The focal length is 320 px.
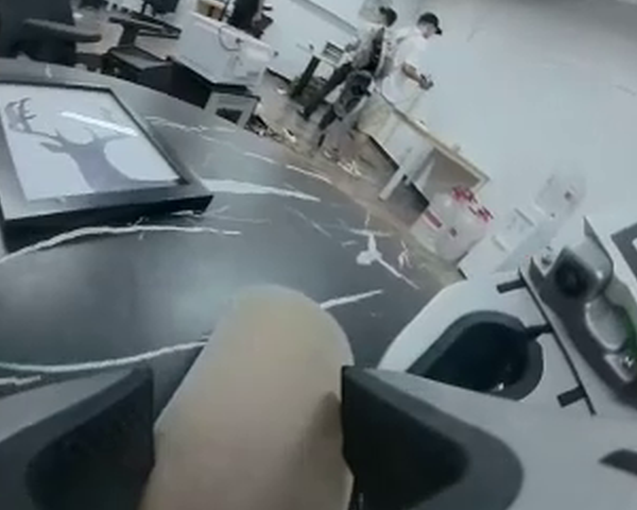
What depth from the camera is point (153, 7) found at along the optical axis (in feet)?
11.022

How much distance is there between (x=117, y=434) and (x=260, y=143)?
41.1 cm

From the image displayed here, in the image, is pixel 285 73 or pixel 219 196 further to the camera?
pixel 285 73

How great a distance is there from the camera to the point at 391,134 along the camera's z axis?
4090 mm

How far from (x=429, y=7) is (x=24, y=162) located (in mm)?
5891

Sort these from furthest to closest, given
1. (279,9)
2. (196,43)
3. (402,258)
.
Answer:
(279,9) > (196,43) > (402,258)

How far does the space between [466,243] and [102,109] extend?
9.489 feet

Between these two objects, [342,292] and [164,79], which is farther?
[164,79]

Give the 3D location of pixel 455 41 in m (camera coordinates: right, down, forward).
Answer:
(2.017, -2.829, 3.835)

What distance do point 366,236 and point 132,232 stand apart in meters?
0.281

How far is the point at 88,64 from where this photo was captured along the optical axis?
892 mm

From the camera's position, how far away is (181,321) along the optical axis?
0.541ft

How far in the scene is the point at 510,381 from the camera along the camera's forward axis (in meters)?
0.169

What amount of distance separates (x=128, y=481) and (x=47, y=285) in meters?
0.114

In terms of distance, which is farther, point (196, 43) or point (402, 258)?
point (196, 43)

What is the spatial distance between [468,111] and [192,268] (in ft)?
14.031

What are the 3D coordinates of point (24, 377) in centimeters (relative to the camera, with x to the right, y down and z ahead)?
(-11.6, 5.5, 9.4)

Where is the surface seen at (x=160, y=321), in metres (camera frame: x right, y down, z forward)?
(-0.083, 0.038, 0.156)

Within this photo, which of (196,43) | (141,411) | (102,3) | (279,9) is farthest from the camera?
(279,9)

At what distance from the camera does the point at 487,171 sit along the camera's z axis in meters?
3.369

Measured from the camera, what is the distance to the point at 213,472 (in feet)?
0.233

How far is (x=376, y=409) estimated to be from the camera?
0.266 feet

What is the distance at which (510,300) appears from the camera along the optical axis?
0.545 ft
